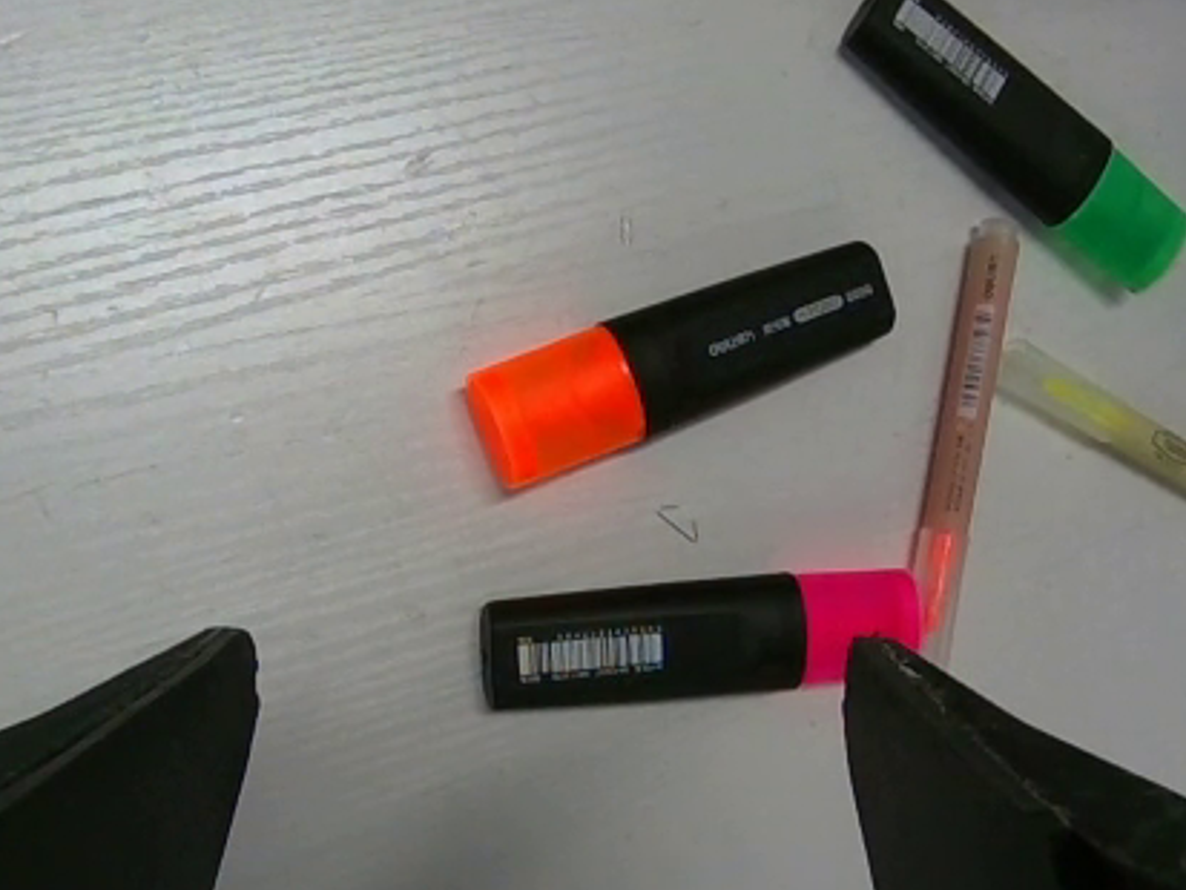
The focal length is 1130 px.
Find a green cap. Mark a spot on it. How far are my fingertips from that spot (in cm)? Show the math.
Where the fingertips would meet: at (543, 660), depth ≈ 14.9 cm
Green cap: at (1132, 228), depth ≈ 28.8 cm
Forward = object depth − fingertip depth = 28.8 − 14.9 = 13.9 cm
Right of the fingertips ≈ 14.6 cm
Down from the fingertips ≈ -9.5 cm
Distance = √(forward² + right² + down²) = √(13.9² + 14.6² + (-9.5)²) = 22.3 cm
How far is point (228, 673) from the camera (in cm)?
14.3
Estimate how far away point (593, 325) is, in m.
0.26
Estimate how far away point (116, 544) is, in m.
0.22
